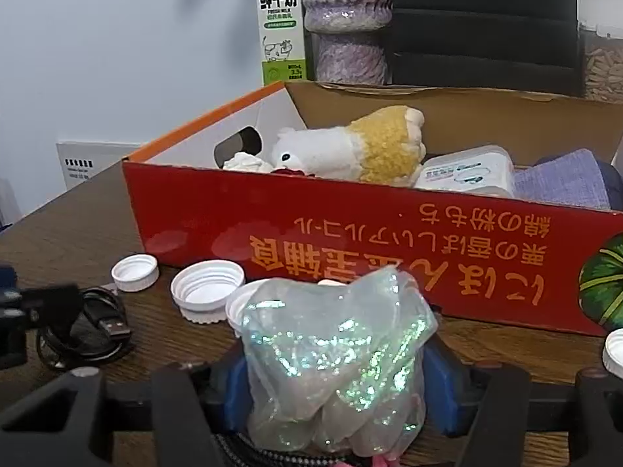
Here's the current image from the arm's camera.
- Across, is the iridescent plastic bag seen at (334, 358) bigger than 3 centimetres?
A: No
B: Yes
- B
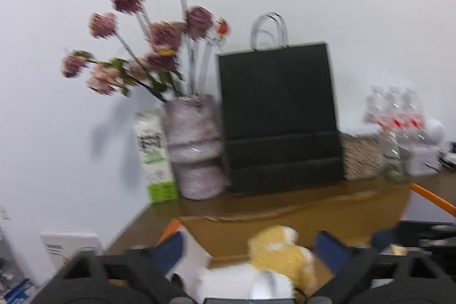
- Across, is the vase bigger than 10 centimetres?
A: No
B: Yes
- B
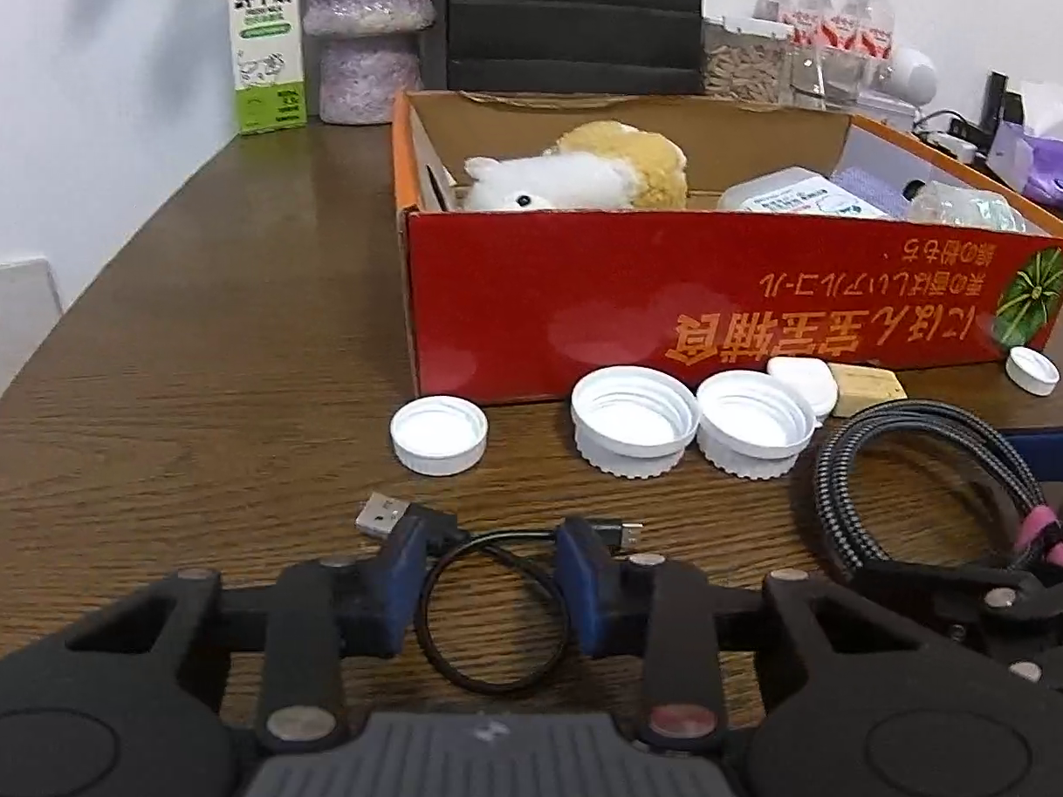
- Across, is the white bottle cap seen at (438, 432) bigger than 1.4 centimetres?
A: Yes
B: No
- A
